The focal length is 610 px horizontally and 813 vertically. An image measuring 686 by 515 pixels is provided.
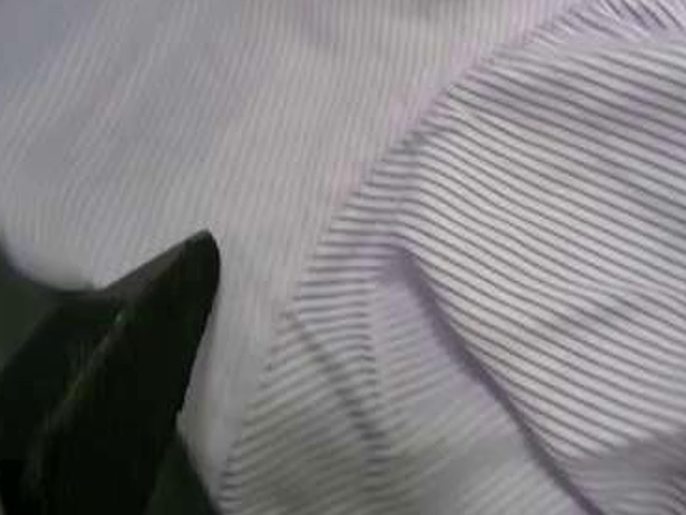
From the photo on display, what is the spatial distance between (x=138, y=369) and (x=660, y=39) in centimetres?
11.3

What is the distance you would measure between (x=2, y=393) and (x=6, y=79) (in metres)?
0.091

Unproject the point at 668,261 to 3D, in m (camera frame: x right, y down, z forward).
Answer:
(0.068, 0.001, 0.119)

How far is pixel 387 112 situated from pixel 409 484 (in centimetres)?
6.1

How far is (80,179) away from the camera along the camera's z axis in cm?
14.7

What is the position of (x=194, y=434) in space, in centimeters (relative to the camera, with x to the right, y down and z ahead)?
(-3.1, 2.8, 13.2)

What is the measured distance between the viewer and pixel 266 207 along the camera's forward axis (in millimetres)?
137

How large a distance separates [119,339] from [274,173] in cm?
5.1

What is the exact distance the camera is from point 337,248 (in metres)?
0.132

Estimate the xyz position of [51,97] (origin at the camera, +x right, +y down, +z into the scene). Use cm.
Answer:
(-7.0, -2.9, 15.5)

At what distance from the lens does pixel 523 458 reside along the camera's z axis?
124mm

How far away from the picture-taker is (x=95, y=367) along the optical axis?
0.303 ft

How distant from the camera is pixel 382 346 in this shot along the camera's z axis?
0.422ft

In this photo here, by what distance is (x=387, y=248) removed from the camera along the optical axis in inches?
5.20

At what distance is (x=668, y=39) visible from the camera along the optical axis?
121 millimetres

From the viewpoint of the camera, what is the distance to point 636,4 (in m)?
0.129

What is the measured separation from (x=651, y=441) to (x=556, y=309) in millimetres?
27

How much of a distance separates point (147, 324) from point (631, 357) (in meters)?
0.092
